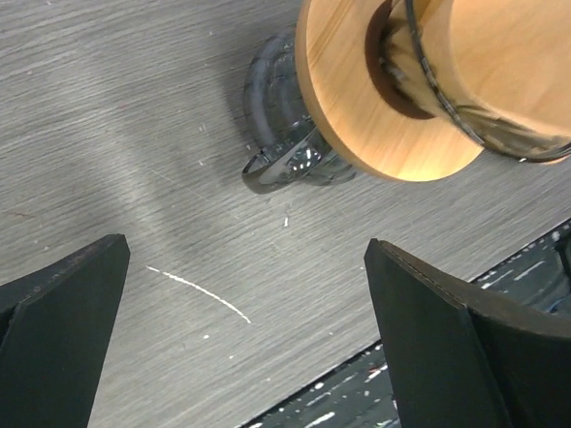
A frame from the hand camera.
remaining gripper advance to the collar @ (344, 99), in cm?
7.1 cm
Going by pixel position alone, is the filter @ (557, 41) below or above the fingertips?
above
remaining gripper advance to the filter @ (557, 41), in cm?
3.3 cm
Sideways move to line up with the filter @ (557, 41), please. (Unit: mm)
right: 94 mm
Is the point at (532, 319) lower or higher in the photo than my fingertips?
lower
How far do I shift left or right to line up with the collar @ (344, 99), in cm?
right: 4.4 cm
